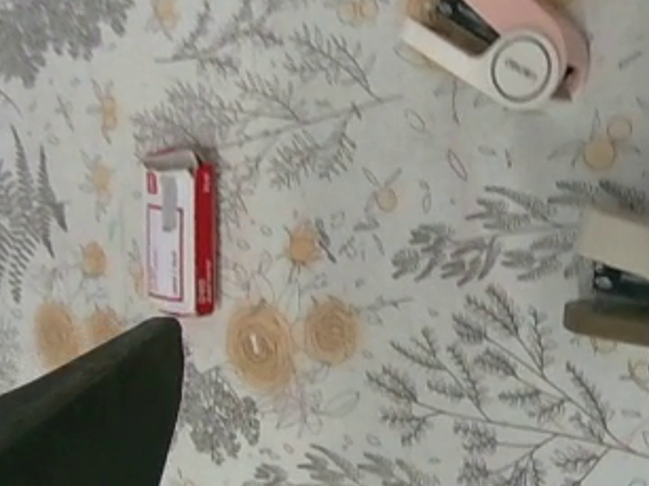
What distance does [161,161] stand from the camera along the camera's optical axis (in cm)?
38.6

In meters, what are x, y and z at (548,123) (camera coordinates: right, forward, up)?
(0.079, 0.286, 0.042)

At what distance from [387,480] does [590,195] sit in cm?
14.9

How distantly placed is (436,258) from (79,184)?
21.4cm

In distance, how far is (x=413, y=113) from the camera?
1.046ft

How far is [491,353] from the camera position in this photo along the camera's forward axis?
0.31 meters

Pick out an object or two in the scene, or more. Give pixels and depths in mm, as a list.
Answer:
- small pink stapler (497, 30): 267 mm

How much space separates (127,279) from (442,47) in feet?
0.73

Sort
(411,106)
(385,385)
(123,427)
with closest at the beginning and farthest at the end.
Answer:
1. (123,427)
2. (411,106)
3. (385,385)

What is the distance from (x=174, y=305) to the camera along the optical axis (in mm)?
386

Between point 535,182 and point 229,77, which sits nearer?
point 535,182

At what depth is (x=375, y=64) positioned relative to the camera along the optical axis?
12.89 inches

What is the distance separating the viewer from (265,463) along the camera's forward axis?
0.39 metres

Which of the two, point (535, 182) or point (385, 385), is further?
point (385, 385)

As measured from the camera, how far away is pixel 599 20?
0.888 feet

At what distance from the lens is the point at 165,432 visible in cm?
13.7

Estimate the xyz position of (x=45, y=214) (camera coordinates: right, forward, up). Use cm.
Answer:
(-14.9, 46.5, 1.6)

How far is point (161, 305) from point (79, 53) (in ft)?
0.46
